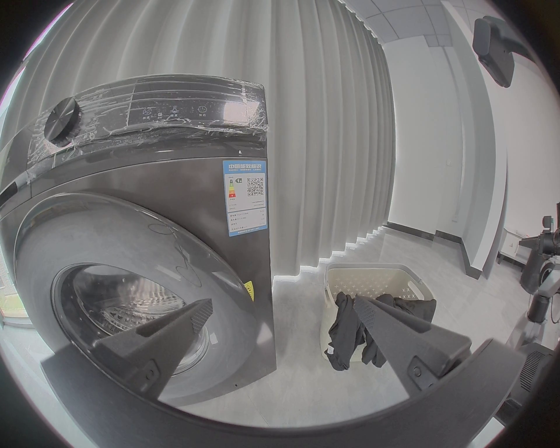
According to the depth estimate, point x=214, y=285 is 18.8 cm from the camera.
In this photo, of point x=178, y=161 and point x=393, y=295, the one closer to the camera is point x=178, y=161.
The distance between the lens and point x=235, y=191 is 20.8 cm.
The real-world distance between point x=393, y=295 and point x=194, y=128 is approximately 85.6 cm.
